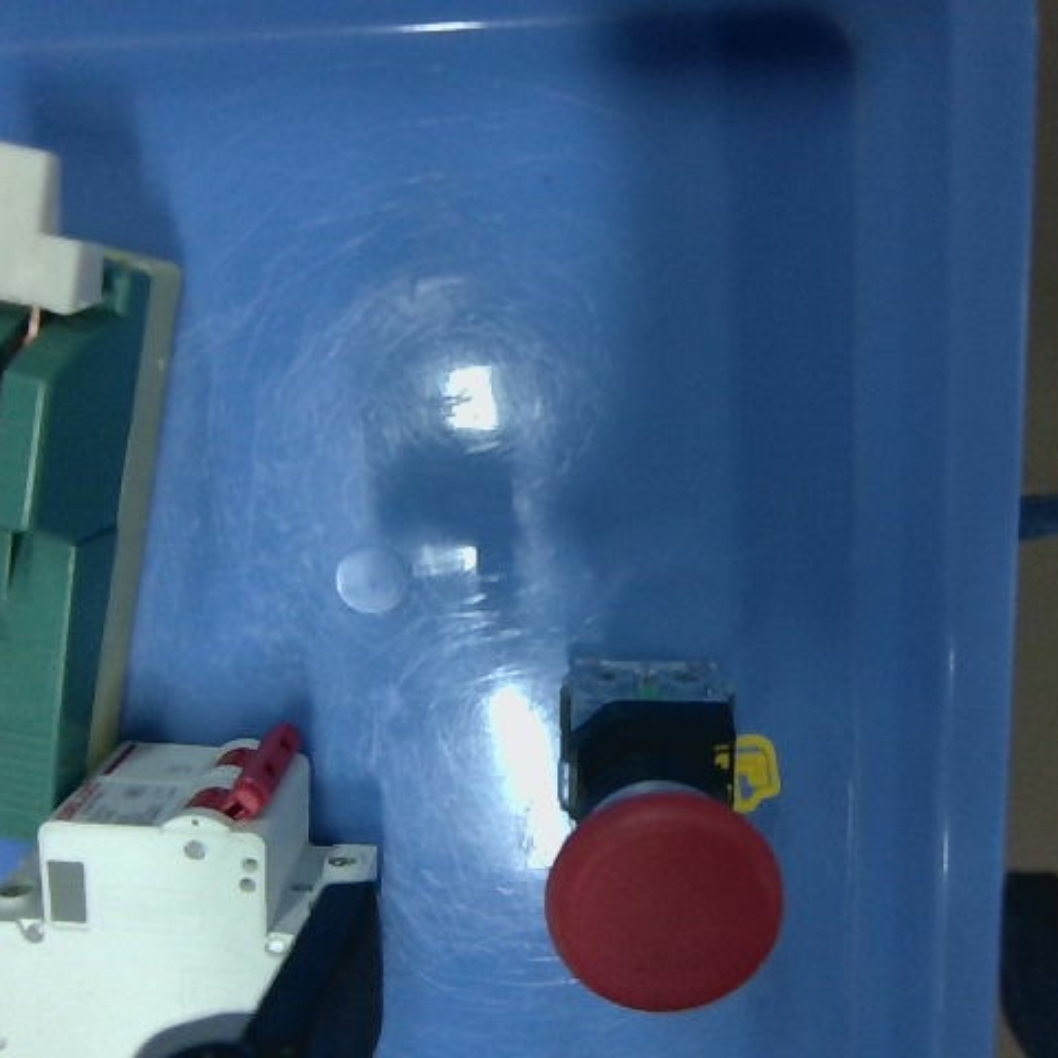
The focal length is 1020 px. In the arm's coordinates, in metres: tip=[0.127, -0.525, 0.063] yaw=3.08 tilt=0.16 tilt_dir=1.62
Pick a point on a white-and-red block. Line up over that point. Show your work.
White-and-red block: at (144, 902)
Spot straight below the gripper: (682, 898)
Error right in the picture ≈ -0.098 m
Error up in the picture ≈ -0.018 m
Picture right, in the arm's axes = (cos(yaw), sin(yaw)) = (cos(3.08), sin(3.08)) = (-0.998, 0.062)
Picture up, in the arm's axes = (-sin(yaw), cos(yaw)) = (-0.062, -0.998)
Move = error right × picture right + error up × picture up = -0.098 × (-0.998, 0.062) + (-0.018) × (-0.062, -0.998) = (0.099, 0.012) m
Goal = tip + move = (0.127, -0.525) + (0.099, 0.012) = (0.226, -0.513) m
Length of the move = √(0.099² + 0.012²) = 0.100 m
Lined up to begin with (within 0.02 m)? 0.100 ≥ 0.02, so no
